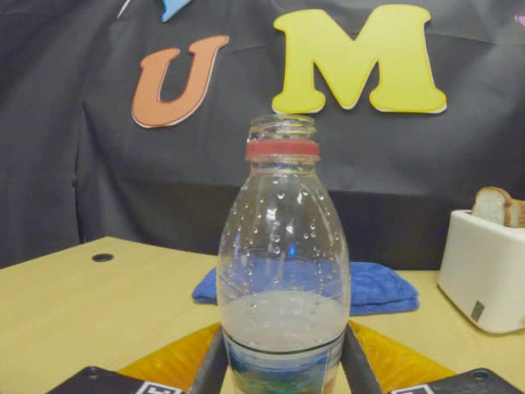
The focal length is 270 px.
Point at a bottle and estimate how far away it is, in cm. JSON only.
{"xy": [281, 269], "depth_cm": 9.5}
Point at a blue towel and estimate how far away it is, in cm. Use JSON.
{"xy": [383, 294], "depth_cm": 38.0}
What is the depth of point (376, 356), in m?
0.094
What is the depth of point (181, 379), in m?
0.074
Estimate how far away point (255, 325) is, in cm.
9.5
